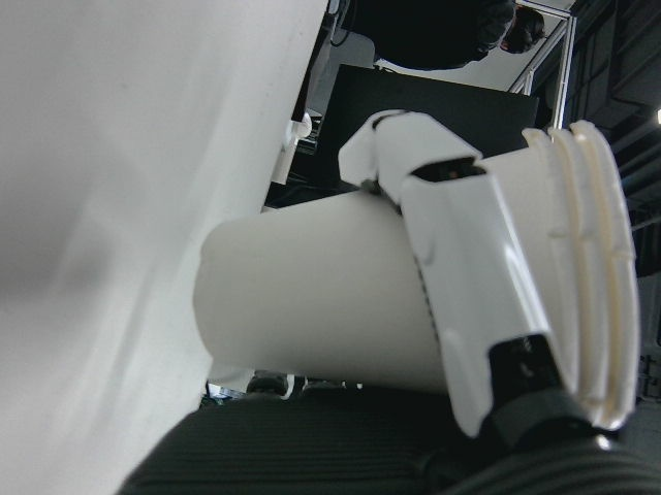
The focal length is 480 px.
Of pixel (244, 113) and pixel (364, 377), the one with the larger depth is pixel (244, 113).
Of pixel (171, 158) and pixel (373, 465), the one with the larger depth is pixel (171, 158).
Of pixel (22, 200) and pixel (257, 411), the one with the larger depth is pixel (22, 200).
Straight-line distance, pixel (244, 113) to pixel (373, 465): 29.6 cm.
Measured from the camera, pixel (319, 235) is 11.5 cm away.
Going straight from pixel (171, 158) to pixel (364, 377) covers 15.9 cm.
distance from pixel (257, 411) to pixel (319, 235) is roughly 4.4 cm
